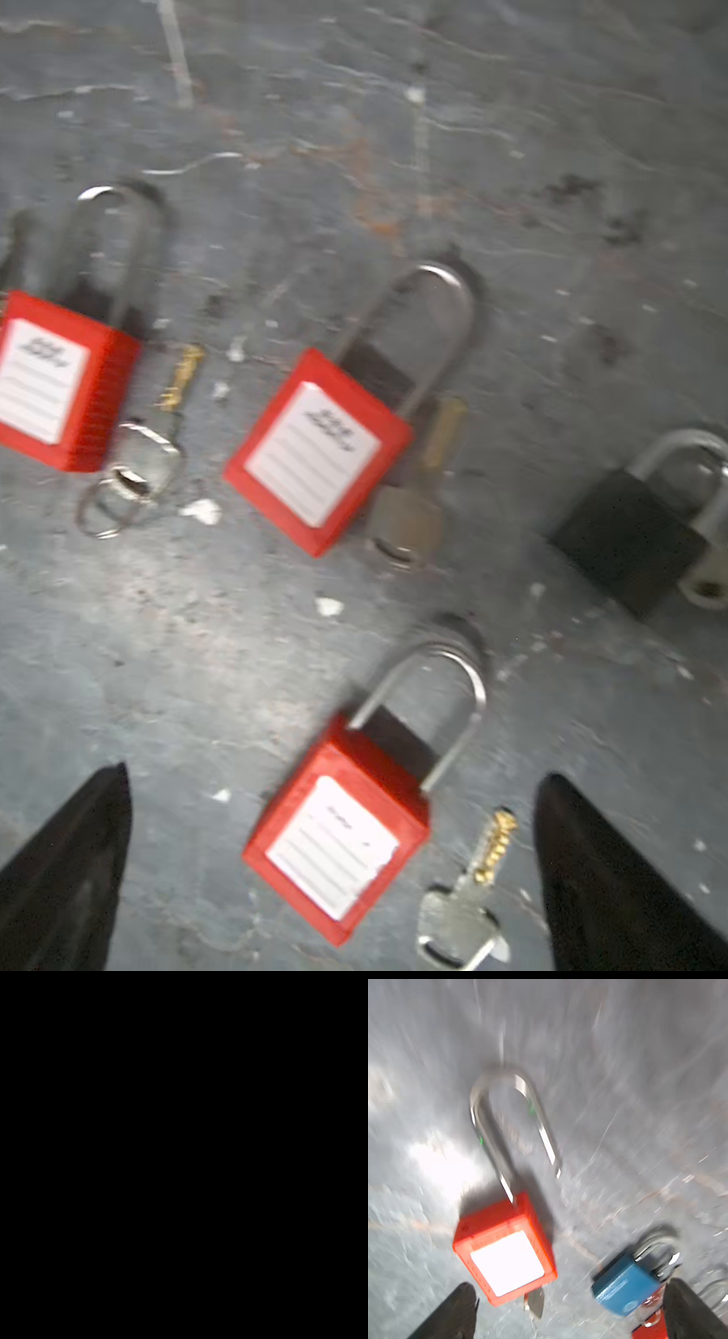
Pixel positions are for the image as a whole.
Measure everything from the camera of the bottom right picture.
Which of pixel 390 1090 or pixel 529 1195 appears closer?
pixel 390 1090

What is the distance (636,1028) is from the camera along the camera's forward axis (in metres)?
0.118

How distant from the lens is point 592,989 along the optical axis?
109 mm

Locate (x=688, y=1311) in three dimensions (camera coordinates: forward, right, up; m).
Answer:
(0.076, 0.041, -0.042)

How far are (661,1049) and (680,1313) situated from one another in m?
0.105

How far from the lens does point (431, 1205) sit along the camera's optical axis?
142mm

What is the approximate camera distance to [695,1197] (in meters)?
0.168

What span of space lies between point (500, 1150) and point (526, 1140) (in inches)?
0.53

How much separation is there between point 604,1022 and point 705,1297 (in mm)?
223

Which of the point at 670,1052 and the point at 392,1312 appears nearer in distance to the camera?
the point at 670,1052

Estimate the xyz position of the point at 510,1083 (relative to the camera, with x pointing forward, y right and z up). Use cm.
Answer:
(12.1, -1.6, 3.2)

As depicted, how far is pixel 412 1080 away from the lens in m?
0.115

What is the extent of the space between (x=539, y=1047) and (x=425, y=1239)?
0.111 meters

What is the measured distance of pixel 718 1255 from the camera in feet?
0.648

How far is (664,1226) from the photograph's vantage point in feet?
0.574

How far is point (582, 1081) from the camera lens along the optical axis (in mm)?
125

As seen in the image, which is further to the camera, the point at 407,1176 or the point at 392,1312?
the point at 392,1312
